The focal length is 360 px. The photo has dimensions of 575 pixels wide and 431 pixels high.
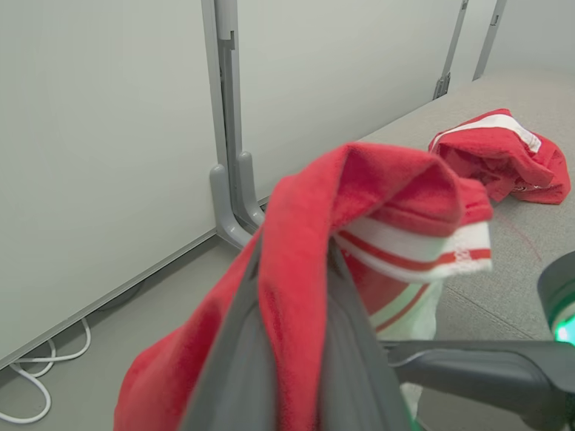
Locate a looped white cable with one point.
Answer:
[32,378]

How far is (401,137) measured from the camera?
646 mm

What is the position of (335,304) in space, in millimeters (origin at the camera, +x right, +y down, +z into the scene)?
(10, 18, 76)

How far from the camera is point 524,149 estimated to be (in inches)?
17.00

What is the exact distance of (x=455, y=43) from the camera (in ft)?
4.563

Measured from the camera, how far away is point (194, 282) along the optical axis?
0.851 m

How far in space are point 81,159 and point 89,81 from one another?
120 millimetres

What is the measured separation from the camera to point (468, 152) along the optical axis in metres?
0.435

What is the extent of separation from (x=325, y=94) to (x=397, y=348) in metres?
0.911

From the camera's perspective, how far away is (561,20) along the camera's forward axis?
3.546ft

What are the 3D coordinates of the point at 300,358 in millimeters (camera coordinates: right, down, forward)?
(3, 26, 66)

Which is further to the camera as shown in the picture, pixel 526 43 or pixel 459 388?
pixel 526 43

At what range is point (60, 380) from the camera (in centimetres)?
66.8

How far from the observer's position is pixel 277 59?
0.768m

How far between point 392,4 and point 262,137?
1.807 ft

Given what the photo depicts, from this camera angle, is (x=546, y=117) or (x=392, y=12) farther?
(x=392, y=12)

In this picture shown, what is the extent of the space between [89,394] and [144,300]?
0.207 m
